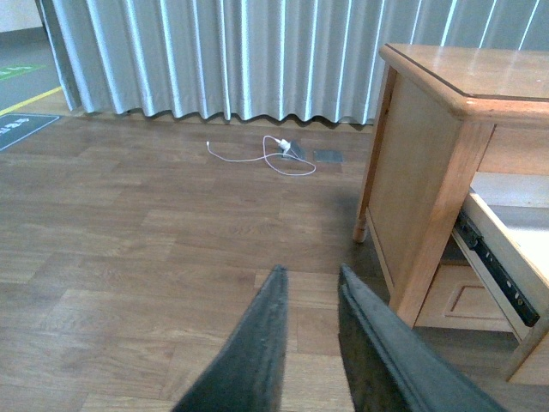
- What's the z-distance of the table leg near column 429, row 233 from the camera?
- 0.482 m
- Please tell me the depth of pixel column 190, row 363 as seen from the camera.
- 0.657 m
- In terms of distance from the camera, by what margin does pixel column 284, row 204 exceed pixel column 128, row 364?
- 0.492 m
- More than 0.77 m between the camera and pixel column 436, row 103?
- no
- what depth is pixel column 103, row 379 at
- 0.622 m
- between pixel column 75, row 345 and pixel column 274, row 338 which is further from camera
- pixel column 75, row 345
